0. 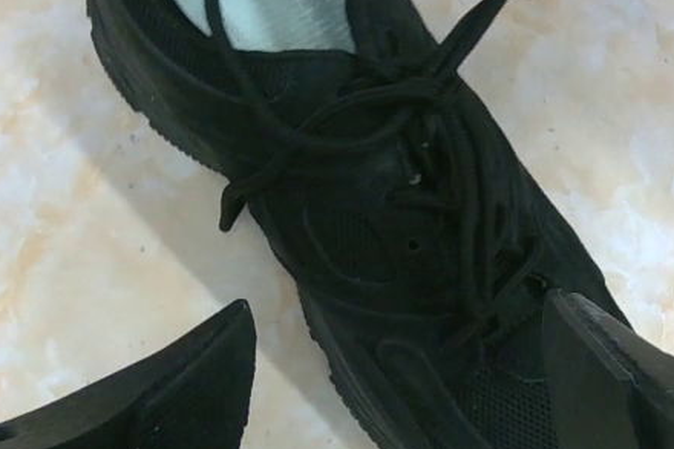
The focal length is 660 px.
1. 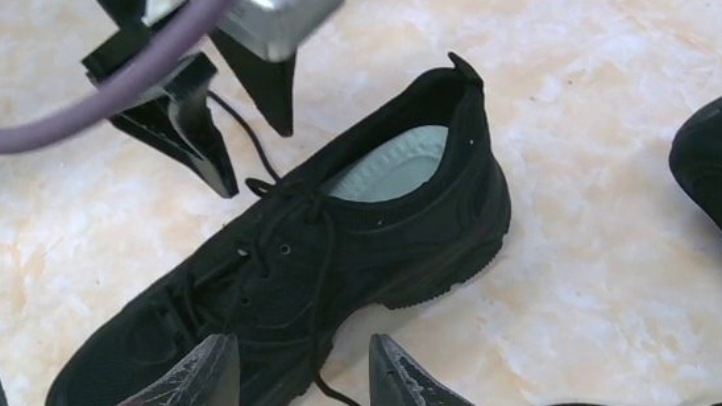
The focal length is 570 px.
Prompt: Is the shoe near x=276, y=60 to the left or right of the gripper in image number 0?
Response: left

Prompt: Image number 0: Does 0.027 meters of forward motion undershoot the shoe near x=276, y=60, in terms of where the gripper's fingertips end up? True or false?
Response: true

